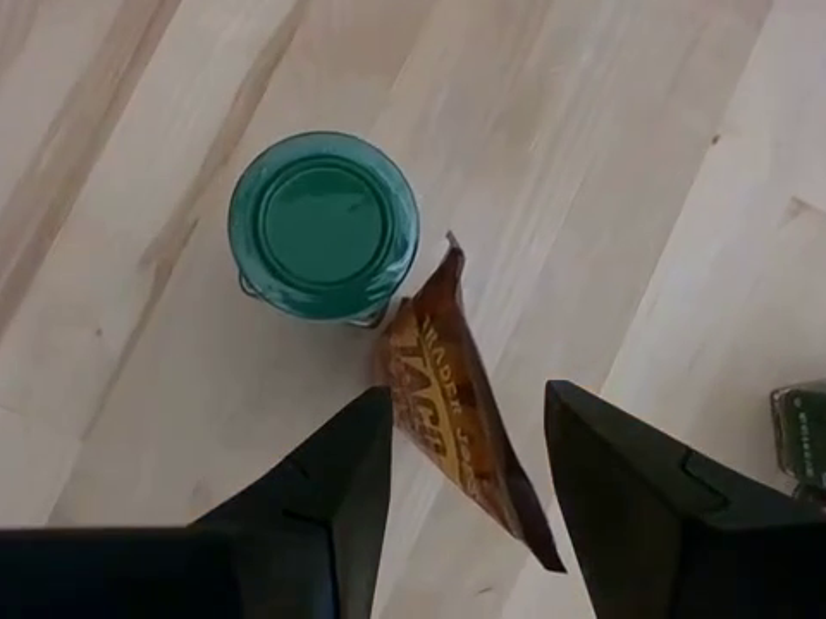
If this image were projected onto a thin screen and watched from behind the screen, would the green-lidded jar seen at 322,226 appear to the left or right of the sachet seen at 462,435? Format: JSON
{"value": "right"}

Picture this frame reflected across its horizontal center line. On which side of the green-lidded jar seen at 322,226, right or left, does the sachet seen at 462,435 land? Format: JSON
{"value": "right"}

